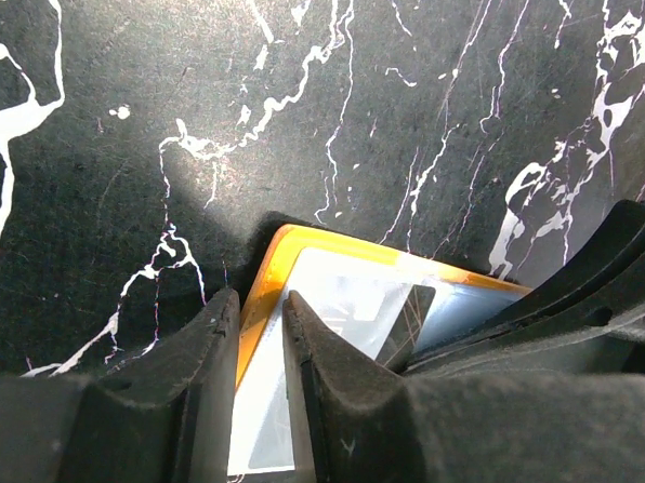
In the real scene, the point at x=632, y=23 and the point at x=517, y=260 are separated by 10.3 cm, point to point.
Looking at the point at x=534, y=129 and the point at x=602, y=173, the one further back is the point at x=602, y=173.
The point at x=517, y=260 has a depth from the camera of 22.8 cm.
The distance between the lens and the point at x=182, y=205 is 12.5 cm.
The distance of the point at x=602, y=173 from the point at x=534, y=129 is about 6.5 cm.
